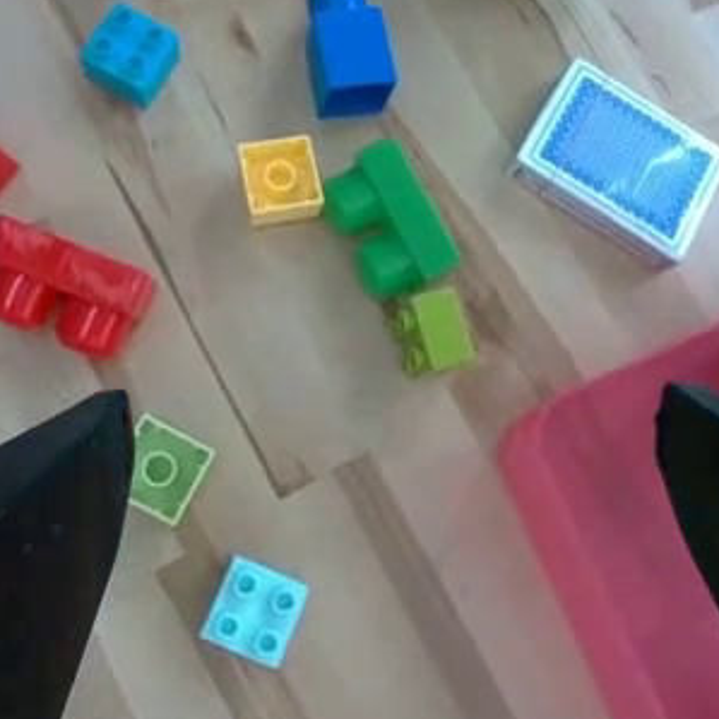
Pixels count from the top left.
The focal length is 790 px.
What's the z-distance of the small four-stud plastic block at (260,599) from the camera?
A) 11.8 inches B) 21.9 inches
A
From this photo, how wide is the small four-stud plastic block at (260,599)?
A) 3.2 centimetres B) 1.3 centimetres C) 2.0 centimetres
A
